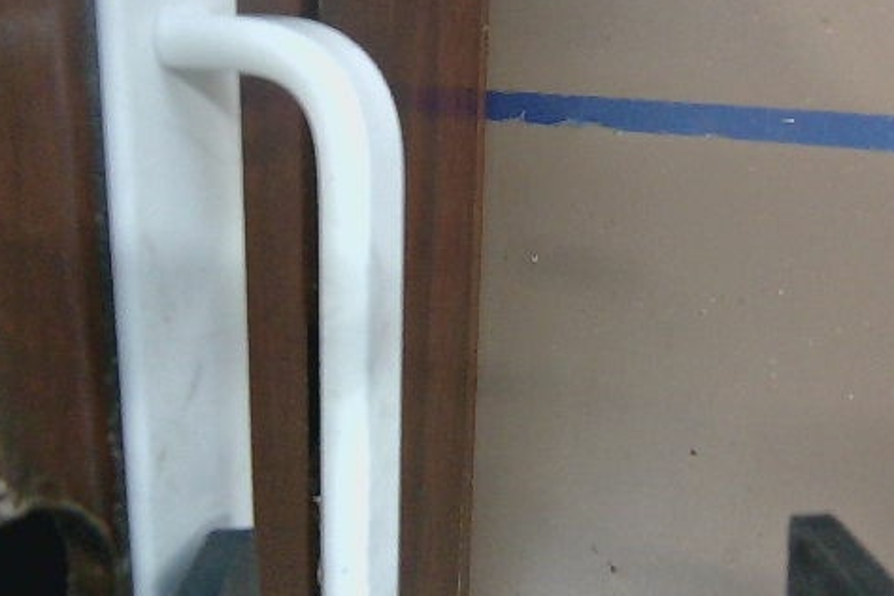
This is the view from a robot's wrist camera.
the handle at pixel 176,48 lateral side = left
